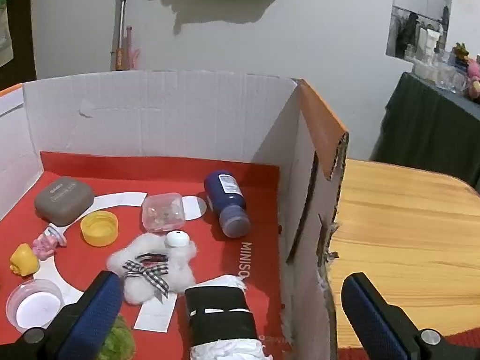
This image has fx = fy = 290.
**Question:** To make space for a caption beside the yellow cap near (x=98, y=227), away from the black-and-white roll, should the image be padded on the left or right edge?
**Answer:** left

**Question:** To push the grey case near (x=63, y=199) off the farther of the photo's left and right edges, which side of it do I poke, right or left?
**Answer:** left

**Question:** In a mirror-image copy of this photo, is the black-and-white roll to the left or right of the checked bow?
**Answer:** left

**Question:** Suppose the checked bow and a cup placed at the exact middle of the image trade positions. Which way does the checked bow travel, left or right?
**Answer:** right

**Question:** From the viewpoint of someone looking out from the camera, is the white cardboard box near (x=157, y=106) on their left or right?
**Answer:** left

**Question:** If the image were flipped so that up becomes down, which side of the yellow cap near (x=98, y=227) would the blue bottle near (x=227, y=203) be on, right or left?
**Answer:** right

